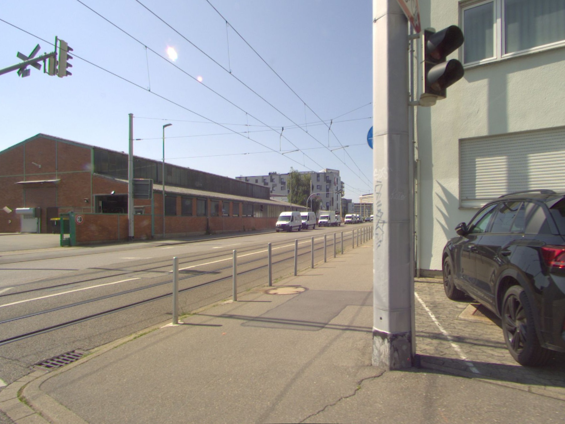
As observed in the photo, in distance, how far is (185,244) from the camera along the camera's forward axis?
2440cm

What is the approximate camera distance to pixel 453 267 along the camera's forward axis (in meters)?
5.24

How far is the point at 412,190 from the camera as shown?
301 cm

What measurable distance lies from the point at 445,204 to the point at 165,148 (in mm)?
26885

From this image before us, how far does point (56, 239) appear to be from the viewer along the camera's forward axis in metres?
25.2

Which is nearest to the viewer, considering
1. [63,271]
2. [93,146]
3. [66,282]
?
[66,282]

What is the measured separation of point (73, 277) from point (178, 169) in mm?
34066

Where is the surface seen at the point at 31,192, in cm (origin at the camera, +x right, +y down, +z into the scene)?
(-2347, -177, 3408)

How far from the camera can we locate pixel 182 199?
3282 cm

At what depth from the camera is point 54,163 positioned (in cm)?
3312

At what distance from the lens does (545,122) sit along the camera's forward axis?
614cm

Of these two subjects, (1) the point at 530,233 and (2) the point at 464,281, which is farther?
(2) the point at 464,281

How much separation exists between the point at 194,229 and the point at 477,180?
3035 centimetres

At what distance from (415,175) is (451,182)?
15.3ft

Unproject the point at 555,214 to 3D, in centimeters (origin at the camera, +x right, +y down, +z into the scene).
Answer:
(233, 2, 283)

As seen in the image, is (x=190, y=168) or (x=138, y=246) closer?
(x=138, y=246)

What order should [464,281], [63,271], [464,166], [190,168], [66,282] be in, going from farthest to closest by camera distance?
[190,168]
[63,271]
[66,282]
[464,166]
[464,281]

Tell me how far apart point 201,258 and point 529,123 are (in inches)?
453

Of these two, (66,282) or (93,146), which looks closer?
(66,282)

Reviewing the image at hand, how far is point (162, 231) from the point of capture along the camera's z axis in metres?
30.2

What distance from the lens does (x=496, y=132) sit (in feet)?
21.7

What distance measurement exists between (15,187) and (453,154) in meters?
40.2

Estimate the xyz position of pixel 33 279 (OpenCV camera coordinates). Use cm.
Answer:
(-657, 171, 955)
